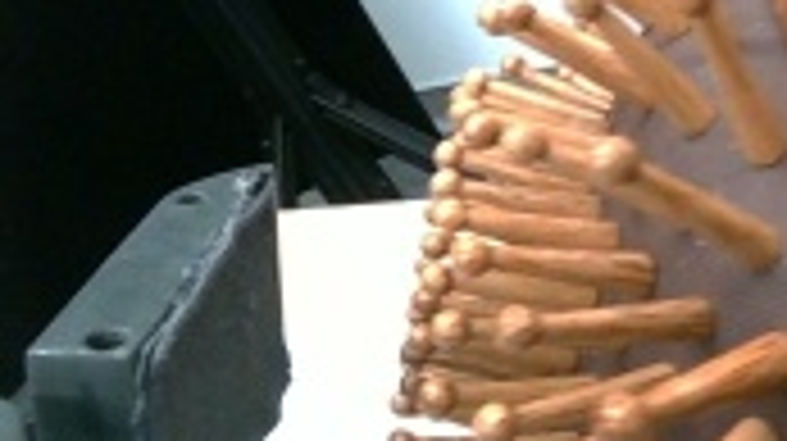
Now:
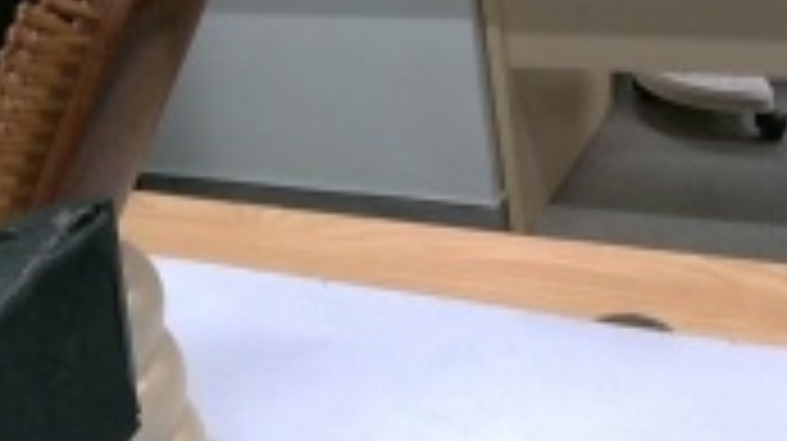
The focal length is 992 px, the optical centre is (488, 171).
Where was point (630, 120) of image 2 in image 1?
out of view
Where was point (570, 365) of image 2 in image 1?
out of view
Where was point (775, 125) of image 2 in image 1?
out of view
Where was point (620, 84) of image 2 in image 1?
out of view
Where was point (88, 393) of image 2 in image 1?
on the gripper
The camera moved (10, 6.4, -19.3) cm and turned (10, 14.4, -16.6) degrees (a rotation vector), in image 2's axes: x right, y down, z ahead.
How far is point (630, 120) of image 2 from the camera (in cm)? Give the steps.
Same point in image 1: out of view, so can't triangulate
Estimated depth ≈ 211.8 cm
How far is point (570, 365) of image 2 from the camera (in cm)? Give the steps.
Same point in image 1: out of view, so can't triangulate
Estimated depth ≈ 41.4 cm
